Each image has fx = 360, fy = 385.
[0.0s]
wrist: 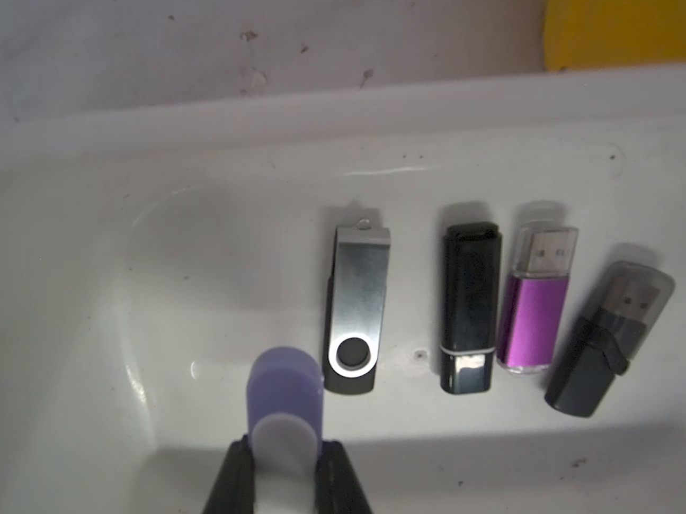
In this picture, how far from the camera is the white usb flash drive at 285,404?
Roughly 8.6 cm.
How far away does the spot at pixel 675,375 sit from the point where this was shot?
It's 15.3 cm away.
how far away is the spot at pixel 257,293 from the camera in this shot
12.1 cm.
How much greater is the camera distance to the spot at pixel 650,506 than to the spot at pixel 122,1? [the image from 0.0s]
My estimate is 8.0 cm.
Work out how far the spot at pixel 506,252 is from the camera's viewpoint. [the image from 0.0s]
About 12.8 cm.
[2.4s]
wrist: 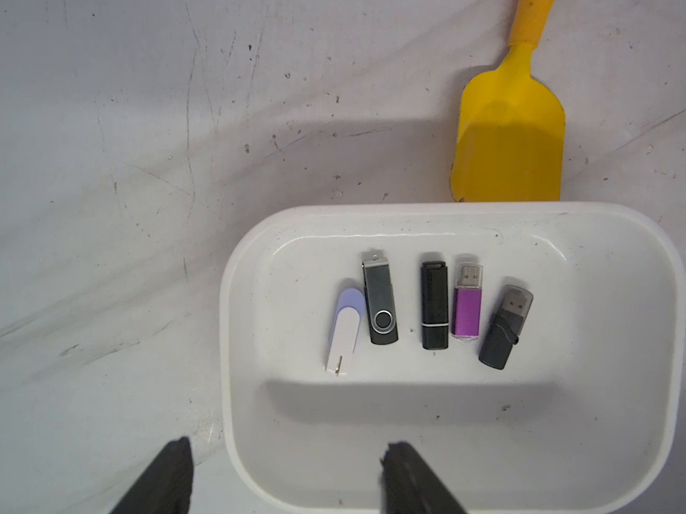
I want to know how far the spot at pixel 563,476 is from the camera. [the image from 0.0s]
The depth is 16.4 cm.
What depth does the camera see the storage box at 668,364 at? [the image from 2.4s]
About 21.8 cm.
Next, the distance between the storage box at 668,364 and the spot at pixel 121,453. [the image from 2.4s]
35.3 cm or so.
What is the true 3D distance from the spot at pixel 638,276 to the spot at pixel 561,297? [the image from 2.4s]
Somewhere around 4.9 cm.
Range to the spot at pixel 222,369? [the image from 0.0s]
Roughly 12.9 cm.
